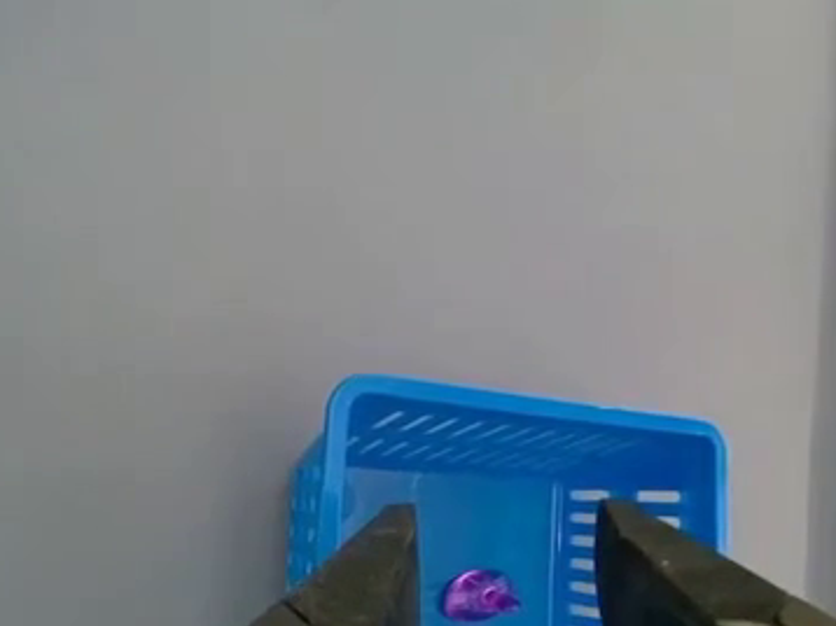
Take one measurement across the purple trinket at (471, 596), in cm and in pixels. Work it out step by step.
True size ~ 2.2 cm
Endpoints: (442, 596), (514, 596)
Size in the image = 514 - 442 = 72 px
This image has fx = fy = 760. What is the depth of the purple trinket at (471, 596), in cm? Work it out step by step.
Distance from the camera = focal length * true size / size in the image = 760 * 2.2 / 72 = 23.2 cm
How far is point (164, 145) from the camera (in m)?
0.192
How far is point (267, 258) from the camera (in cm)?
20.2
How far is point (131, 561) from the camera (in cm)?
18.0
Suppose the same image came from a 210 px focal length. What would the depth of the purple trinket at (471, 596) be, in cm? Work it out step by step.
Distance from the camera = focal length * true size / size in the image = 210 * 2.2 / 72 = 6.4 cm
